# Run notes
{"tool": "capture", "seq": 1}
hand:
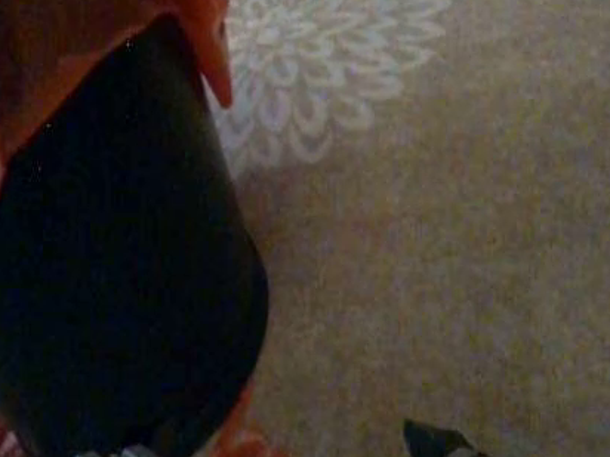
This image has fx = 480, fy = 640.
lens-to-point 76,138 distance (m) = 0.226
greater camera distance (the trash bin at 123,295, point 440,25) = point 440,25
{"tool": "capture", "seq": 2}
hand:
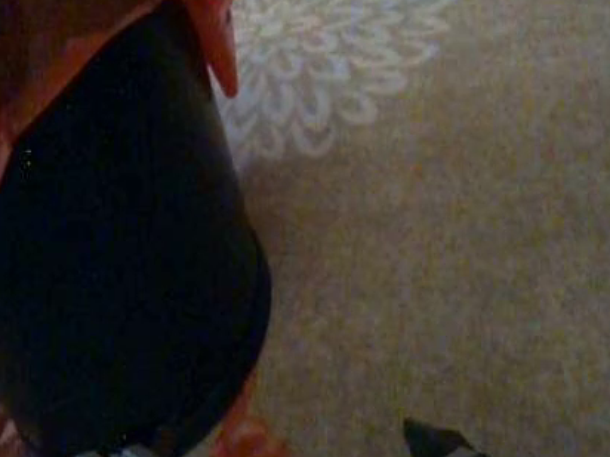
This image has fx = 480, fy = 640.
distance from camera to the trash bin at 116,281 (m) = 0.260
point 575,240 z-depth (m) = 0.362
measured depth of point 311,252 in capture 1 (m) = 0.417
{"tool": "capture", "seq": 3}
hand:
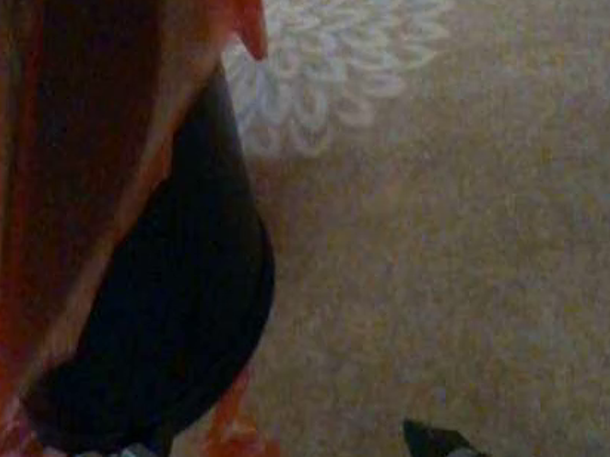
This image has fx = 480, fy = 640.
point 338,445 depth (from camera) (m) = 0.303
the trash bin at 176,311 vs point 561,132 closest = trash bin at 176,311
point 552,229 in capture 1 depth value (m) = 0.373
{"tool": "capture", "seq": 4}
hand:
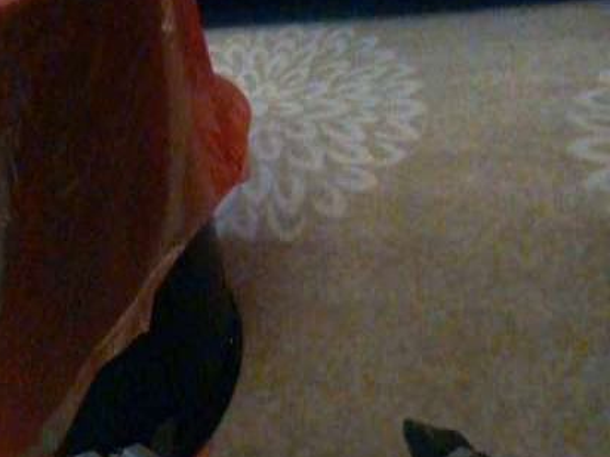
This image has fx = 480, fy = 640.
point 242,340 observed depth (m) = 0.426
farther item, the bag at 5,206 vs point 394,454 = point 394,454
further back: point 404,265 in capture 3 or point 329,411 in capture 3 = point 404,265 in capture 3
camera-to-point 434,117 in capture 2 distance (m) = 0.478
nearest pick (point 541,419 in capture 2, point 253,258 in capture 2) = point 541,419 in capture 2
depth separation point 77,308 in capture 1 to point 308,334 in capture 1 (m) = 0.115
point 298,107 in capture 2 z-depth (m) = 0.540
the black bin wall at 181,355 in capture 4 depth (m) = 0.341
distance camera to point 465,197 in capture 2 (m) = 0.409
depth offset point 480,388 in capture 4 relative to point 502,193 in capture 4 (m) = -0.142
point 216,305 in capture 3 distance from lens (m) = 0.329
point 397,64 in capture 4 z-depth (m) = 0.720
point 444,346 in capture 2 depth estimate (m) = 0.333
